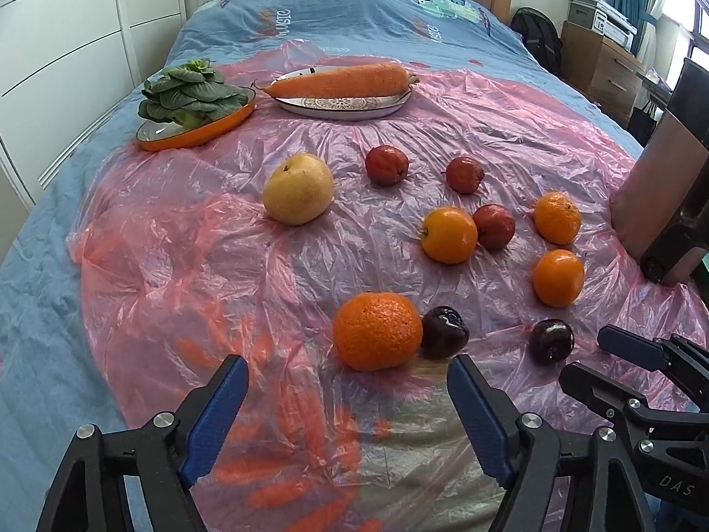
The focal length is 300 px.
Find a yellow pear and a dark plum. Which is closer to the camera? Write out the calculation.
Yellow pear: pixel (298, 188), depth ~ 18.8 cm
Dark plum: pixel (445, 332), depth ~ 14.8 cm
Compare the depths: 14.8 < 18.8
Closer: dark plum
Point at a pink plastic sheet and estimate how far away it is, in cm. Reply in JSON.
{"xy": [173, 252], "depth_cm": 17.5}
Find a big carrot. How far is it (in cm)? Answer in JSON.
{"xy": [344, 82], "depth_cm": 31.0}
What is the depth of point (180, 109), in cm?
26.9
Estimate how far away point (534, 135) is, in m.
0.295
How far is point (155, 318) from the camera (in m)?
0.145
